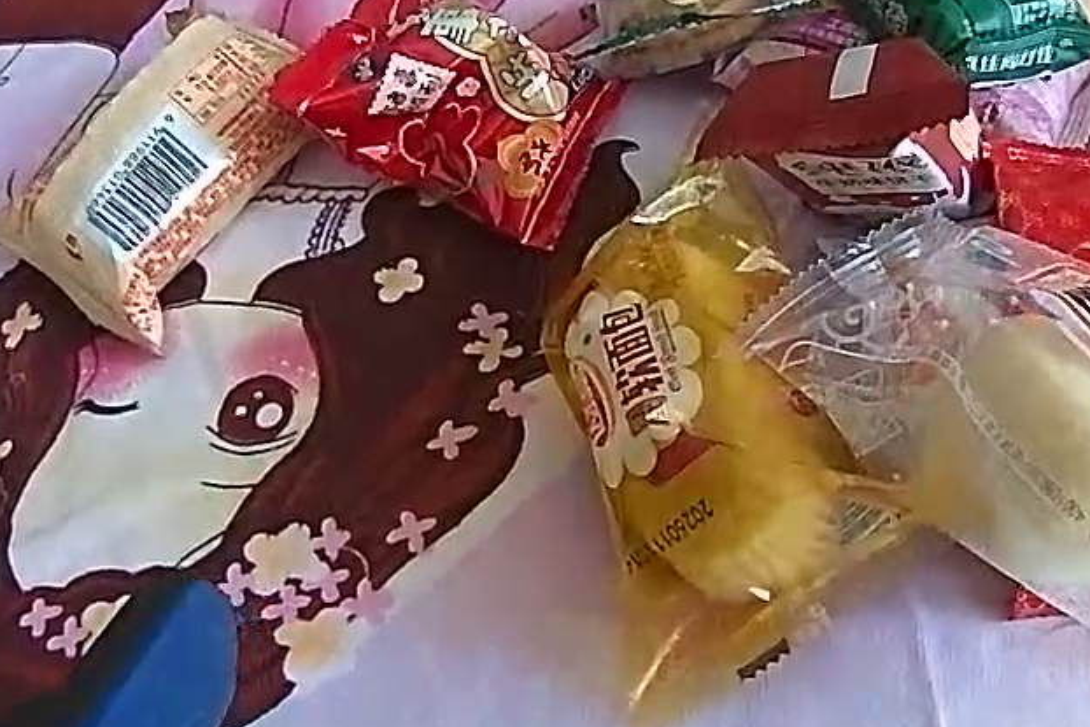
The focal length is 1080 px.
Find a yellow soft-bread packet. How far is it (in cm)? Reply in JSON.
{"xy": [738, 501], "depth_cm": 18.2}
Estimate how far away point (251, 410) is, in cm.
24.1
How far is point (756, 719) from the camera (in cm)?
19.6
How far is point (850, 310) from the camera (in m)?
0.186
